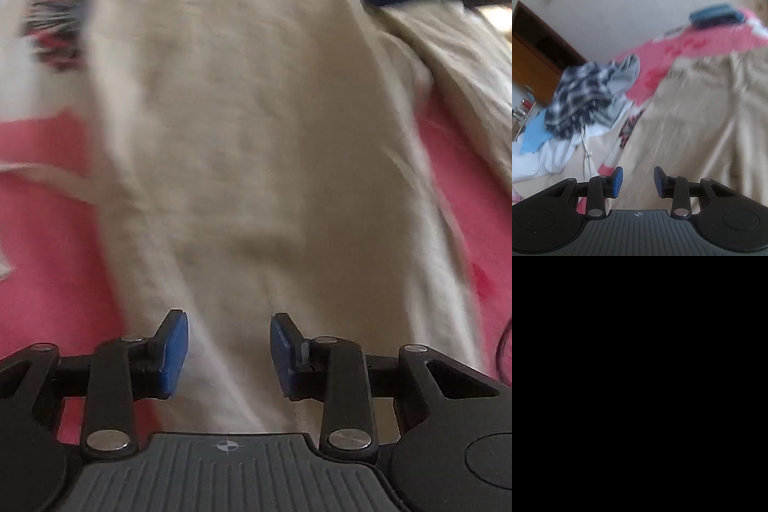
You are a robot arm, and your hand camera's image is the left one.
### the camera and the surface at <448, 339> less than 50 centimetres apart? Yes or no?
Yes

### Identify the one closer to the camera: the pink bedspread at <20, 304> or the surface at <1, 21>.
The pink bedspread at <20, 304>

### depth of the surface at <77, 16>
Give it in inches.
10.1 inches

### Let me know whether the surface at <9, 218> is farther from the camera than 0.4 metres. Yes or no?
No

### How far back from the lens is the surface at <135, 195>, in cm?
20.2 centimetres

